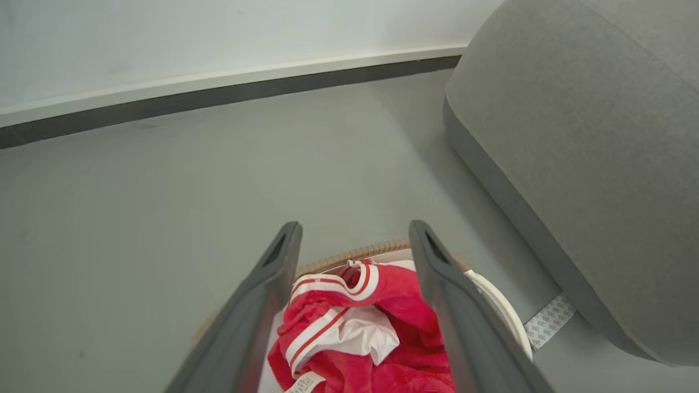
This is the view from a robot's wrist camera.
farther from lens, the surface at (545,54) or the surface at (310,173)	the surface at (310,173)
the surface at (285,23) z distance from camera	466 millimetres
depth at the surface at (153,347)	333 millimetres
